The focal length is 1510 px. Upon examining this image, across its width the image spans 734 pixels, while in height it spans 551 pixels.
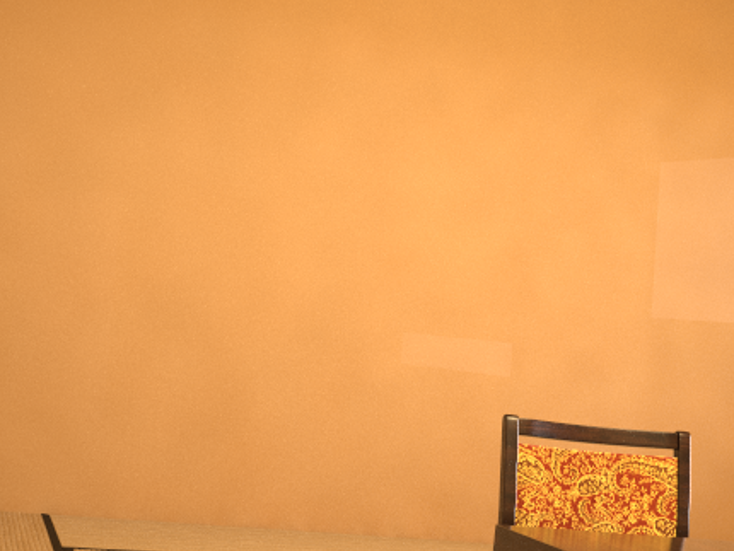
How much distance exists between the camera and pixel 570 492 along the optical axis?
11.6ft

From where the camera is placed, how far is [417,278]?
18.6 feet

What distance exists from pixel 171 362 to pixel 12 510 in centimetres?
73

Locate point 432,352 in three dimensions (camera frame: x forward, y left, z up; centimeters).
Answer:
(568, -25, -29)

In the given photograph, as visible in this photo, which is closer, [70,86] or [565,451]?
[565,451]

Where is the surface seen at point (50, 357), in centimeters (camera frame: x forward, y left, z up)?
(534, 109, -28)

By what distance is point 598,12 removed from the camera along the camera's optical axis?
19.3ft

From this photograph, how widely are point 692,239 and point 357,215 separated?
1369mm

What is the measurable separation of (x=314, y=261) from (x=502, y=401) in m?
0.90

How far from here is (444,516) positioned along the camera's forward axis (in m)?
5.67

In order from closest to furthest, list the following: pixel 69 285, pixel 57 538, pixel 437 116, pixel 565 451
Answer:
pixel 565 451
pixel 57 538
pixel 69 285
pixel 437 116

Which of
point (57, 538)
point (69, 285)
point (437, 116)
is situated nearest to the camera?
point (57, 538)

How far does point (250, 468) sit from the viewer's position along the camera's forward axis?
5.50 m

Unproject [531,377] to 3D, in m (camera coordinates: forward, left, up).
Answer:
(5.77, -0.63, -0.39)

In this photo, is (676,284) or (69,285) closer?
(69,285)

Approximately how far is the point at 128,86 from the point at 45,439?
126 cm

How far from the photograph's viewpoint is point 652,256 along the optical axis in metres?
5.91

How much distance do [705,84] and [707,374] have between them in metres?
1.16

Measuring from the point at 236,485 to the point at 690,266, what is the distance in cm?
198

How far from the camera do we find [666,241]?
5.92 metres

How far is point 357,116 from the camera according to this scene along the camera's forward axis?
18.5ft

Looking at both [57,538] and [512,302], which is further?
[512,302]

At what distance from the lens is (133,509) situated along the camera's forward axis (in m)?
5.39
